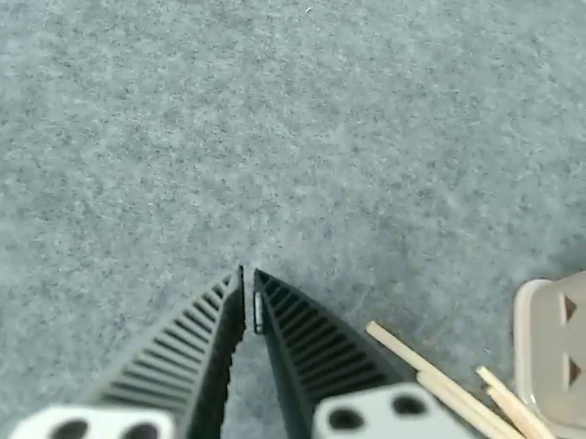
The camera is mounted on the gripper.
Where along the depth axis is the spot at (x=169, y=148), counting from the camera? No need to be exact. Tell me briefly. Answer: Around 7 in.
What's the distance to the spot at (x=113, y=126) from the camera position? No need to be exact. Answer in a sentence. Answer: I'd estimate 7 in.
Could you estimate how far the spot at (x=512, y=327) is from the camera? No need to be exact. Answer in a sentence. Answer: The camera is 7 in from the spot at (x=512, y=327).
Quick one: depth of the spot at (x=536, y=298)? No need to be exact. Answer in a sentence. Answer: I'd say 7 in.
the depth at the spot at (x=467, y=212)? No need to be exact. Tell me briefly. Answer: About 8 in.
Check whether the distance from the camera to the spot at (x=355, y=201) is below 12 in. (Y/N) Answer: Y
